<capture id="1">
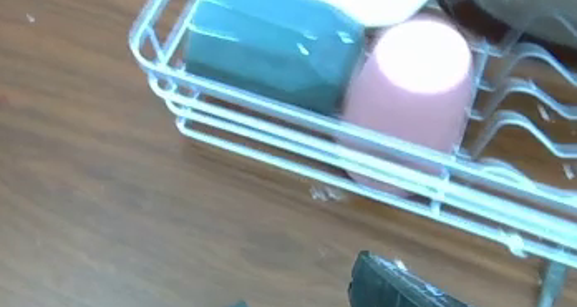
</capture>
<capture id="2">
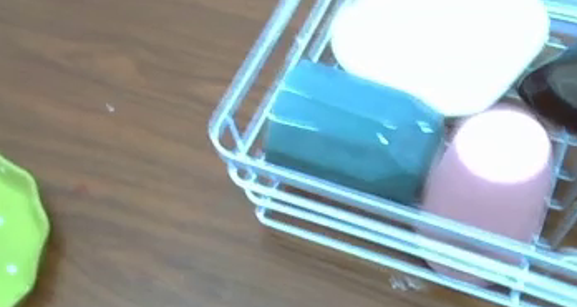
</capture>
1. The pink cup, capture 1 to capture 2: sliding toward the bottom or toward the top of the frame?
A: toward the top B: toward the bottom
B: toward the bottom
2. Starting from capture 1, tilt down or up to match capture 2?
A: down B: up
B: up
